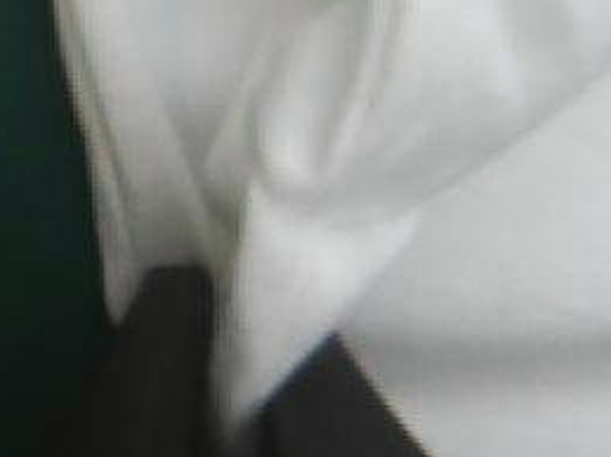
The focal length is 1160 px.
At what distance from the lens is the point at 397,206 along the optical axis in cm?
12.1

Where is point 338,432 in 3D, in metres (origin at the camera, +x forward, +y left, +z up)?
(0.089, -0.002, -0.015)

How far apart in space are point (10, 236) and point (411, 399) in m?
0.044

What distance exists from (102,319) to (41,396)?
10 millimetres

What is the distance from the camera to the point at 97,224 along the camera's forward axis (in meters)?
0.120

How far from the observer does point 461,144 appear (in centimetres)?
12.0

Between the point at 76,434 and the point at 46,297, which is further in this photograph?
the point at 46,297

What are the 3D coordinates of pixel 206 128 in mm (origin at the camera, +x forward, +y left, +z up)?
(119, 10, 10)

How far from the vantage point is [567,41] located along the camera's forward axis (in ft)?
0.391

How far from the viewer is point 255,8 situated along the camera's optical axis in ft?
0.386

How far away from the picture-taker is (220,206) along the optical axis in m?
0.119

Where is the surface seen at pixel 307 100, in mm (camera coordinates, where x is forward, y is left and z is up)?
(117, 0, 13)

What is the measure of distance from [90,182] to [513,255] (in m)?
0.044

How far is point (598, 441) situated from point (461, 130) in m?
0.035

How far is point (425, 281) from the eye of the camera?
0.403 feet

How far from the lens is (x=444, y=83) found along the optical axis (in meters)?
0.116

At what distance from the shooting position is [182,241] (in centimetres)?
11.9
